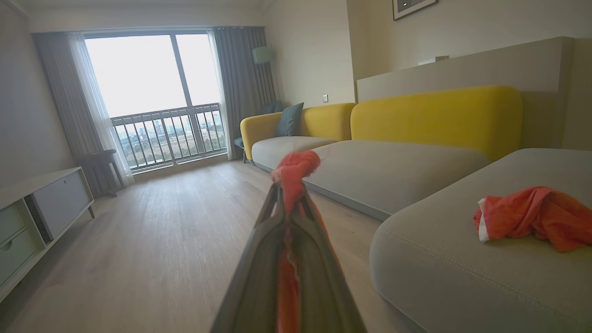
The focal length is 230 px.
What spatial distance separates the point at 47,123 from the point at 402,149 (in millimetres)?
3514

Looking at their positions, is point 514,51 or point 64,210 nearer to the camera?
point 514,51

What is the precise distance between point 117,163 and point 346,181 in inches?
124.58

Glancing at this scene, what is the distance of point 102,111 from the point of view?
114.95 inches

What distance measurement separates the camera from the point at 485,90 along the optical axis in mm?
1216

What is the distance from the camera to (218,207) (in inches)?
76.45

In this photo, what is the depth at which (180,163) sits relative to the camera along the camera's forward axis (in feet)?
11.742

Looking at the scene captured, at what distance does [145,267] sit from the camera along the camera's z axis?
1256mm

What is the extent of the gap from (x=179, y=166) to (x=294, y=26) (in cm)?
274.7

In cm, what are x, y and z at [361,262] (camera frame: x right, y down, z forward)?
(30.6, 46.3, 102.6)

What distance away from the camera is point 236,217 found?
169.0 cm

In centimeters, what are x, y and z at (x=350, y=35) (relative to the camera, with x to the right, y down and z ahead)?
(62.0, -136.5, 245.4)

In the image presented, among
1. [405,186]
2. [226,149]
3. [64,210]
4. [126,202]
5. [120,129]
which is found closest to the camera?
[405,186]

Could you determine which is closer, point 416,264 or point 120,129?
point 416,264

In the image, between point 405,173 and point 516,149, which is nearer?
point 405,173

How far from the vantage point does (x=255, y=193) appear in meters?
2.135

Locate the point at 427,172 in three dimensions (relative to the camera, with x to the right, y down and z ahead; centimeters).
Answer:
(59.8, 5.2, 101.1)

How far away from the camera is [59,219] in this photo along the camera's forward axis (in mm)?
1496

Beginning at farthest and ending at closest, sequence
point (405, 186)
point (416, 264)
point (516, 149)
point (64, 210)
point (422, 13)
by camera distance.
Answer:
point (422, 13), point (64, 210), point (516, 149), point (405, 186), point (416, 264)

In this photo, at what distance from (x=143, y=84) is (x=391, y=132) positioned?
135.94 inches

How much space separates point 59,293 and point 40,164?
5.440ft

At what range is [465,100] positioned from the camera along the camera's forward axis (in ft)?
4.229

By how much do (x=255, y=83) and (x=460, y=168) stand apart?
11.647 ft
